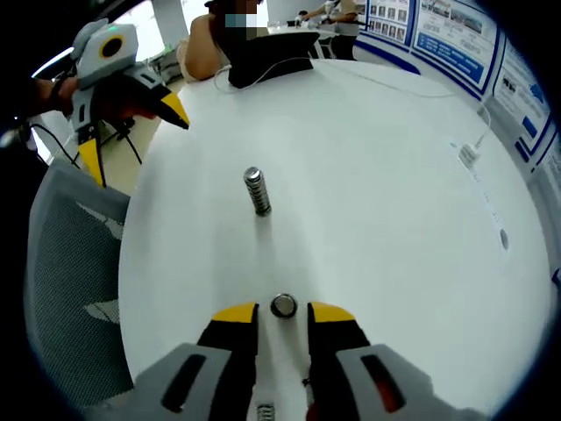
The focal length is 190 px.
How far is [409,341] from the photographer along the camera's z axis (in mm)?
114

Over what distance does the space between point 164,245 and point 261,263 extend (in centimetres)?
11.5

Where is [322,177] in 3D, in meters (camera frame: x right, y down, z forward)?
(0.043, -0.045, 0.202)

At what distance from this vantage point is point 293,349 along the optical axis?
125 millimetres

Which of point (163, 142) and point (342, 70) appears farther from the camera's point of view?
point (342, 70)

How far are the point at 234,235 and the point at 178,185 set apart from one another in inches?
4.52

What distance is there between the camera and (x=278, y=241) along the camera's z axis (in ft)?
0.560

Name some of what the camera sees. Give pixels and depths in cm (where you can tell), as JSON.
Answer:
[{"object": "bare pin", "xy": [283, 305]}, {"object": "sprung pin", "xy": [255, 192], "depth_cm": 15.1}]

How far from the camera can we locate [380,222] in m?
0.173

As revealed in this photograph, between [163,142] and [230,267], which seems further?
[163,142]

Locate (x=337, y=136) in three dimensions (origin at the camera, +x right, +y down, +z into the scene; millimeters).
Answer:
(75, -114, 235)

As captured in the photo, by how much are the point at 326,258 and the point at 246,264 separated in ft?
0.238

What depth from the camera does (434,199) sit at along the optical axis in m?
0.180

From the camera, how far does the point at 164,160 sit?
0.796 ft

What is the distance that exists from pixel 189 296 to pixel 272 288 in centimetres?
8.1

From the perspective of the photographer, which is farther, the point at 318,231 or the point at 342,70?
the point at 342,70

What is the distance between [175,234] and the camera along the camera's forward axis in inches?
7.09

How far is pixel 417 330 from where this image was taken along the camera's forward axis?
0.118 m
